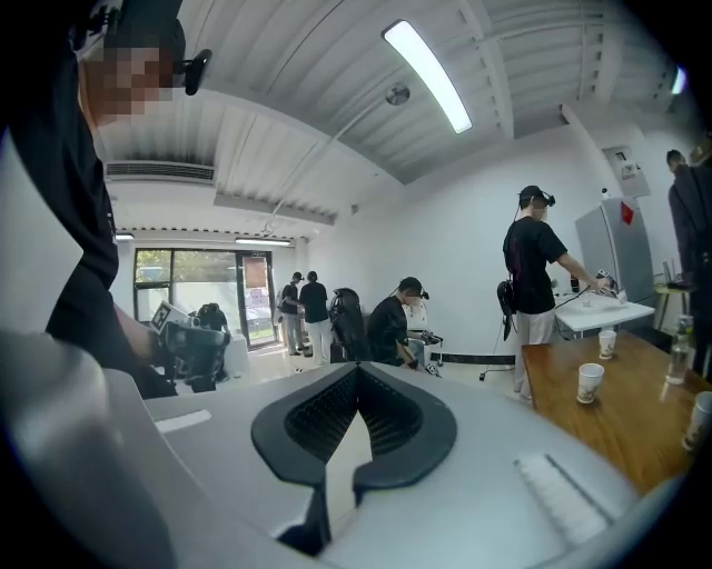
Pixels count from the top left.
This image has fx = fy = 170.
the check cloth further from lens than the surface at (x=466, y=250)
I can't tell, because I don't see any check cloth.
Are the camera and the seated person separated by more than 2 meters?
No.
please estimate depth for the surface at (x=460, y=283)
1.92 meters.
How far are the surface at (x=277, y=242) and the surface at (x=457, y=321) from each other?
3.60 meters.
